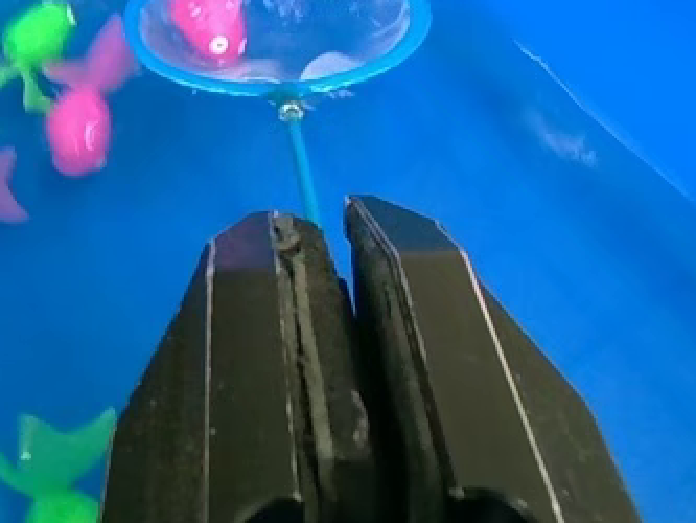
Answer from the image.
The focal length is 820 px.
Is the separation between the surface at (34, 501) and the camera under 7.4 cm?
no
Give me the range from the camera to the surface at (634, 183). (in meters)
Estimated at 0.207 m.
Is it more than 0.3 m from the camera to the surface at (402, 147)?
no
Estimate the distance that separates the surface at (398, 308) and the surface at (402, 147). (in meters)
About 0.141 m, straight-line.
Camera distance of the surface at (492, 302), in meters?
Looks like 0.073 m.
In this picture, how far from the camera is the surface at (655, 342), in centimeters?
It's 18.9 cm away.
